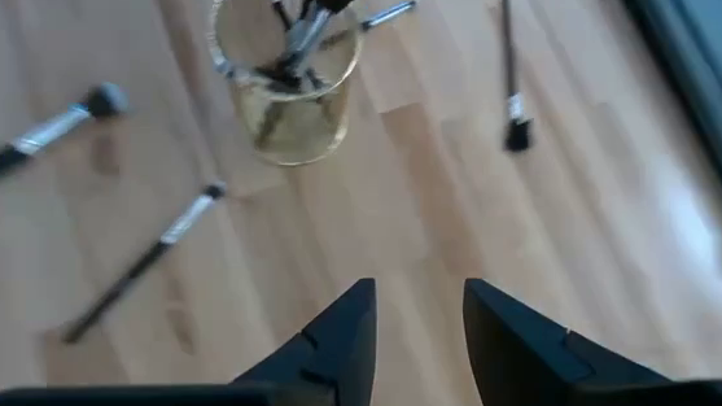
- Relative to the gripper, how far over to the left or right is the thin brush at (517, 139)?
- Right by 10.0 cm.
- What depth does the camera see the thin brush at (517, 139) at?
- Around 35.4 cm.
